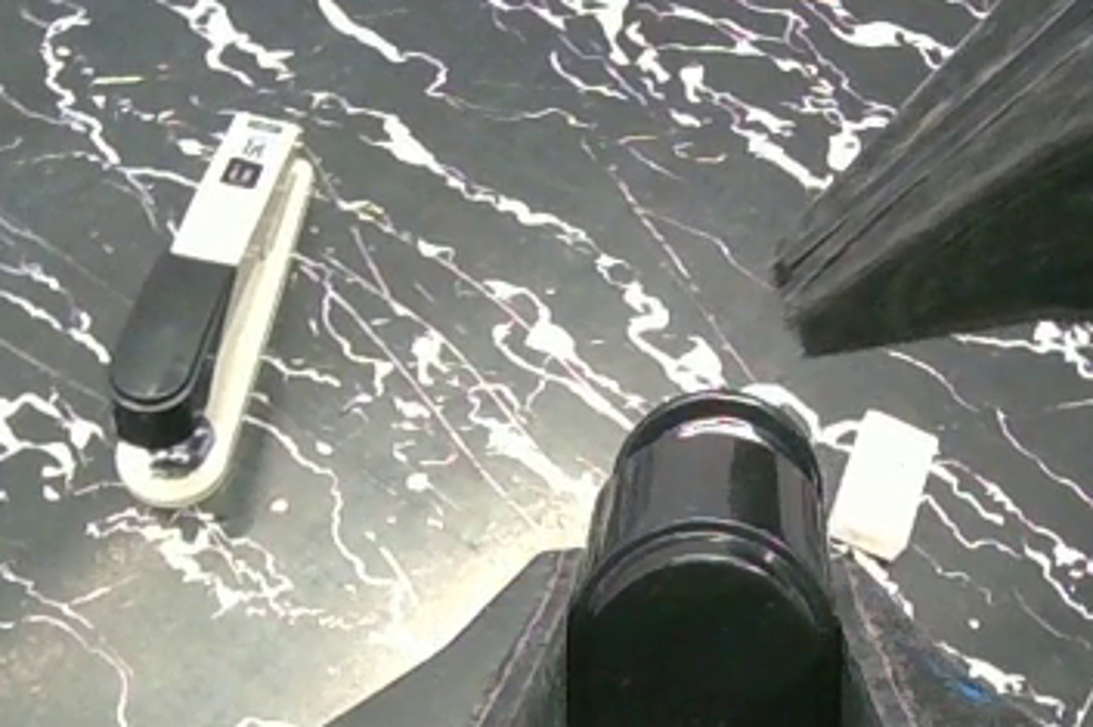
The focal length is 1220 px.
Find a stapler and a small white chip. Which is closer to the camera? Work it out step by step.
Stapler: pixel (202, 314), depth ≈ 39.7 cm
Small white chip: pixel (877, 505), depth ≈ 47.3 cm
Depths: 39.7 < 47.3
Closer: stapler
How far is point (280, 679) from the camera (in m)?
0.406
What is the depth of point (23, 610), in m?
0.397
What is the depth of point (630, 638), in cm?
11.8
